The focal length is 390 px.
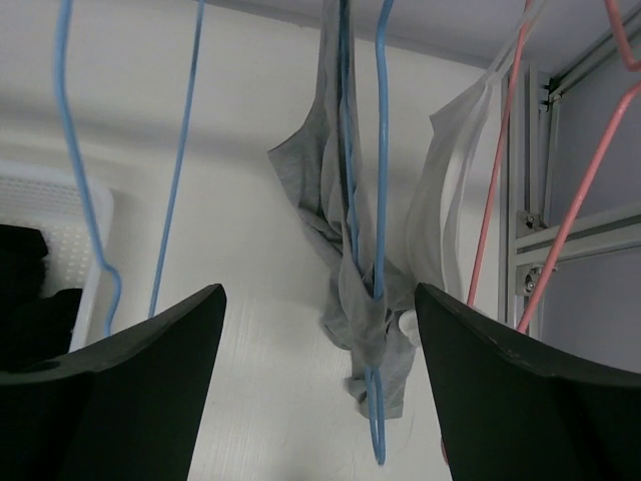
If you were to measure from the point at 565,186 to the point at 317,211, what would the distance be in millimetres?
419

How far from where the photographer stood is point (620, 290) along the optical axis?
17.99 inches

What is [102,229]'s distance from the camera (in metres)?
0.435

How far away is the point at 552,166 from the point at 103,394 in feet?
2.419

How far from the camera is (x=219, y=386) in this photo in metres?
0.513

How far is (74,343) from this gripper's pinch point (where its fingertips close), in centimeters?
37.8

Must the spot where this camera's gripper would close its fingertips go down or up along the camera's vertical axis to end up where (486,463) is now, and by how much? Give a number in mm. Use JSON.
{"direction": "down", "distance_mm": 31}

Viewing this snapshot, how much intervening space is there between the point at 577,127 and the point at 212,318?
696 mm

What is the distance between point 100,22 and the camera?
589 millimetres

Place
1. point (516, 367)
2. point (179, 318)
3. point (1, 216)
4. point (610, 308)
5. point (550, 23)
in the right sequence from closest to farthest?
point (516, 367)
point (179, 318)
point (610, 308)
point (1, 216)
point (550, 23)

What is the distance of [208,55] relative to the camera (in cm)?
59.6

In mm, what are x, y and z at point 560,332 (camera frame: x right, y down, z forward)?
(327, 119, 530)

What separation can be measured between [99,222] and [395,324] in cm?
37.3

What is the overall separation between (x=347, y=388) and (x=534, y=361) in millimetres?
484

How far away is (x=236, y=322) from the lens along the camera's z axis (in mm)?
530

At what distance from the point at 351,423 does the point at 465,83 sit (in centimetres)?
54.7

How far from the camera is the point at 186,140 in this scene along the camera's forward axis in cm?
57.0

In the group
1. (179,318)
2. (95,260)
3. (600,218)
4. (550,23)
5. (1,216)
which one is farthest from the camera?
(550,23)

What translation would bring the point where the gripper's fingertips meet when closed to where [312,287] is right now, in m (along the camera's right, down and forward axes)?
(-0.011, 0.040, 0.399)

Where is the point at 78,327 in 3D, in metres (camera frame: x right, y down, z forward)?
(-0.260, 0.087, 0.415)

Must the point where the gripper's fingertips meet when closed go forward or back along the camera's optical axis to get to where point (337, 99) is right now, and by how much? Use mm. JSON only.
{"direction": "forward", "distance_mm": 147}

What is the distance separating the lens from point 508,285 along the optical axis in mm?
554

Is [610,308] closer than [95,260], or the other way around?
[95,260]

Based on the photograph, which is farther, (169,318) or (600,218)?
(600,218)

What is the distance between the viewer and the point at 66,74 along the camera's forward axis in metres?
0.570

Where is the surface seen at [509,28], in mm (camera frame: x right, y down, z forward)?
(283, -327, 583)

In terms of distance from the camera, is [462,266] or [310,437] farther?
[462,266]
